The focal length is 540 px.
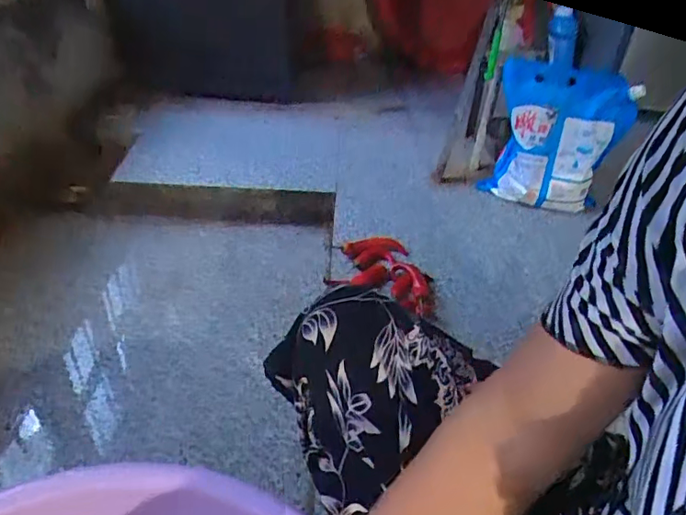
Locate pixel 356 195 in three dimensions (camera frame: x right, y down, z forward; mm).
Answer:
(35, -162, 1406)

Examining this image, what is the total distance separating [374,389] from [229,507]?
0.22m

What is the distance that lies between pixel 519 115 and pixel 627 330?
1.16 metres

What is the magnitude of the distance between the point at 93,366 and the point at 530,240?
0.96m

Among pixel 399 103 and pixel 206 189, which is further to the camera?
pixel 399 103

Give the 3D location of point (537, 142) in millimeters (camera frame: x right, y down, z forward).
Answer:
(474, -281, 1309)

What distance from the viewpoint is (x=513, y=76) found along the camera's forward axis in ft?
4.43

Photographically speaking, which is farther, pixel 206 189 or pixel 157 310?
pixel 206 189

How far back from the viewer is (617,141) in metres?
1.29

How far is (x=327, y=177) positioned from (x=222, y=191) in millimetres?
293

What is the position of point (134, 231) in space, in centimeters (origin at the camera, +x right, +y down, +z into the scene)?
(-54.1, -6.8, 139.5)

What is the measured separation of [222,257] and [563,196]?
2.798 feet

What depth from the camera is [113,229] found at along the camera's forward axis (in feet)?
4.49

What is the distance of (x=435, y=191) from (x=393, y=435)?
1037 mm

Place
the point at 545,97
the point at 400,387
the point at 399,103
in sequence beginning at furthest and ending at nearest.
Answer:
the point at 399,103
the point at 545,97
the point at 400,387

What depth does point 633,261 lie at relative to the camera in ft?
0.88

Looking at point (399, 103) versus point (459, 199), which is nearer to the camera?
point (459, 199)

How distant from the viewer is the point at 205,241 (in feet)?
4.45

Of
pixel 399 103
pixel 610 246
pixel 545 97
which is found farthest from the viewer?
pixel 399 103

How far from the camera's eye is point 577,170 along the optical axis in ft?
4.28

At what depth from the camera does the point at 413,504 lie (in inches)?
13.68

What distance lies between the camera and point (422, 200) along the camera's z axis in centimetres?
136.9

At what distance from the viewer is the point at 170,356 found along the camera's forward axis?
3.414 ft
